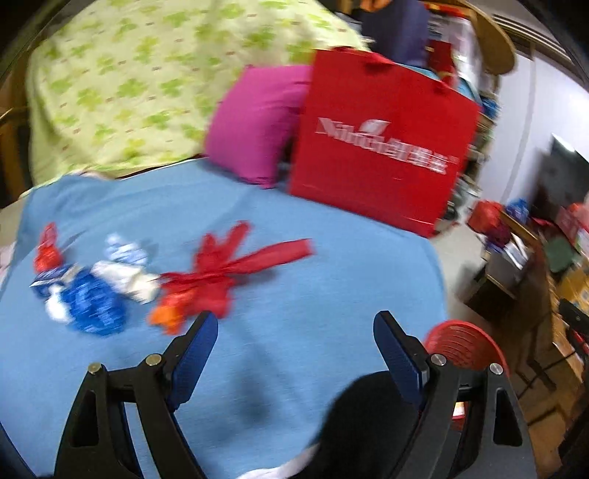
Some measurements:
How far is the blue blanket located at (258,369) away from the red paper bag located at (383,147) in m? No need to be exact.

0.38 meters.

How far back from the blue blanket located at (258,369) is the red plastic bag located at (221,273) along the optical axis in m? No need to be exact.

0.05 meters.

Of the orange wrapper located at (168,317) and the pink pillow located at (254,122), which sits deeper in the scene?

The pink pillow.

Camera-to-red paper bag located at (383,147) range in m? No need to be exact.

0.35 meters.

